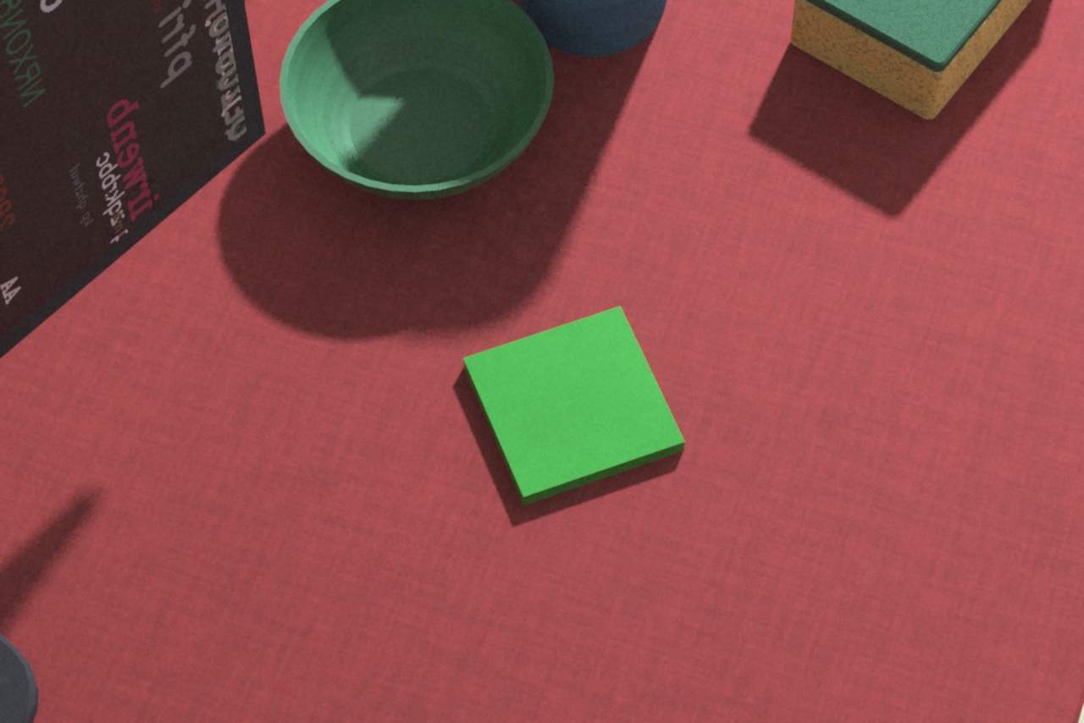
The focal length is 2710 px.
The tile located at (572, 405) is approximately 66 mm in width.
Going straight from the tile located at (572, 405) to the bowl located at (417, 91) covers 166 mm.
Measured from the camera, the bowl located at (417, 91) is 1126 mm away.
